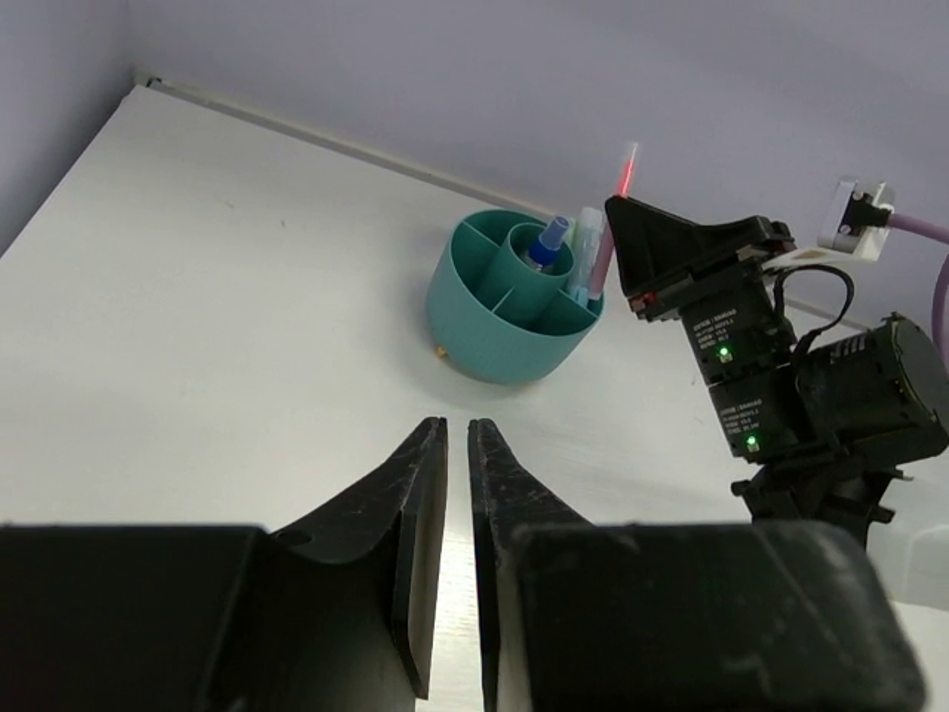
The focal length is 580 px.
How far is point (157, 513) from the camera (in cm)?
37.5
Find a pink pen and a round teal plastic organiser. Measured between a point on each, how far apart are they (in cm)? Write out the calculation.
Pink pen: at (598, 278), depth ≈ 51.3 cm
Round teal plastic organiser: at (490, 322), depth ≈ 46.8 cm
Gap across the image ≈ 10.6 cm
Depth gap = 51.3 - 46.8 = 4.5 cm
Distance = √(gap across the image² + depth gap²) = √(10.6² + 4.5²) = 11.5 cm
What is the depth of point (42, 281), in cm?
43.5
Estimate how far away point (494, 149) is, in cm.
68.8
